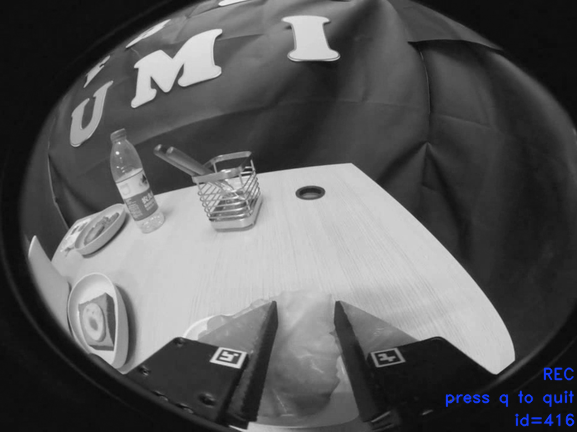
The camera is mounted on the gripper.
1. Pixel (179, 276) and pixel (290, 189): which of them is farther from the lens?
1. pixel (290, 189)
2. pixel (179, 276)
1
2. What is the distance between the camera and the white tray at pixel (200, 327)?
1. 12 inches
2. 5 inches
2
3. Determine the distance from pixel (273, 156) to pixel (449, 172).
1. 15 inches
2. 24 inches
2
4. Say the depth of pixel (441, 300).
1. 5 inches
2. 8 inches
1
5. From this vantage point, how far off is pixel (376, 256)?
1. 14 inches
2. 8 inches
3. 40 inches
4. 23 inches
2
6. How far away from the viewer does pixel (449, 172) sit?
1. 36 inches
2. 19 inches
2
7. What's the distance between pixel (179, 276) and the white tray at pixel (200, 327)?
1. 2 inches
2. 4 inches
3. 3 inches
2
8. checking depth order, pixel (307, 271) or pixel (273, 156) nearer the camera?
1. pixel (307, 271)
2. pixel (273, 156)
1
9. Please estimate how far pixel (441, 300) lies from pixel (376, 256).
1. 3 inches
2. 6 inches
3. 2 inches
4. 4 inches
4
